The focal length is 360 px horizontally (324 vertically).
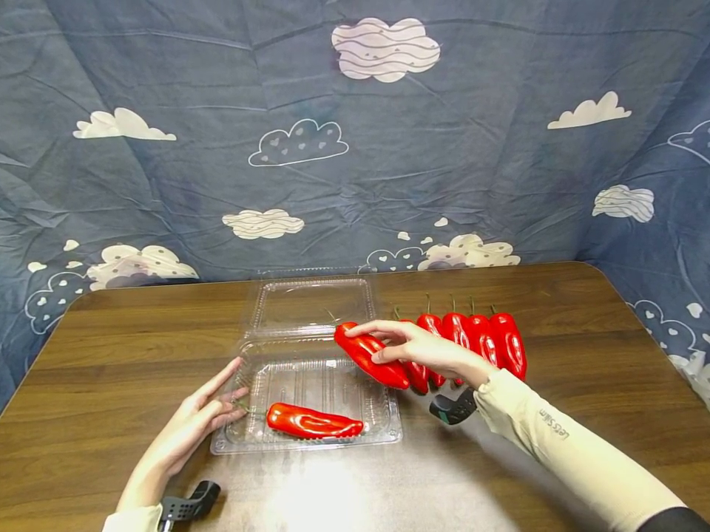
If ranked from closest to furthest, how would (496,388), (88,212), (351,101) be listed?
(496,388) → (351,101) → (88,212)

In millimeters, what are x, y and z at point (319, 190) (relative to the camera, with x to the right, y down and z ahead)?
(-54, -128, 546)

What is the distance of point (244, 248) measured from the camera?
24.48 inches

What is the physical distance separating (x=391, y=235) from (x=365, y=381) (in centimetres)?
27.3

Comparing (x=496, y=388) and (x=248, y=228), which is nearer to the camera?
(x=496, y=388)

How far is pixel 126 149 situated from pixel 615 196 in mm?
771

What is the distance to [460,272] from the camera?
693mm

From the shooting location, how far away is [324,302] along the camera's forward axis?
0.640m

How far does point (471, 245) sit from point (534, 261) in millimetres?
151

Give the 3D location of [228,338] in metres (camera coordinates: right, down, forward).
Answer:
(-0.209, 0.132, 0.591)

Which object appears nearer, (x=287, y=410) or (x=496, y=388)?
(x=496, y=388)

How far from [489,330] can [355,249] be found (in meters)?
0.274

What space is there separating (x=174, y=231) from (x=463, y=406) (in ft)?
1.711

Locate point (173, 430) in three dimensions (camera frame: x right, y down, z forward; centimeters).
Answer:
(-20.2, 20.4, 40.1)

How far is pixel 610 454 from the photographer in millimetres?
318

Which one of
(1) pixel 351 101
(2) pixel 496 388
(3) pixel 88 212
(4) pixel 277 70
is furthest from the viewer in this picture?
(3) pixel 88 212

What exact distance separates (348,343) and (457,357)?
0.142 m

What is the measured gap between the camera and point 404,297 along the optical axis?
0.656 metres

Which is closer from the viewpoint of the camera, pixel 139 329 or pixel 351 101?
pixel 351 101

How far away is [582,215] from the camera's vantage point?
615mm

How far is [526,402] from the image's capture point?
1.164 feet

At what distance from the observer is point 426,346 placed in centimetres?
40.5

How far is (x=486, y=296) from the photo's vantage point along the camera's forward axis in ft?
2.064
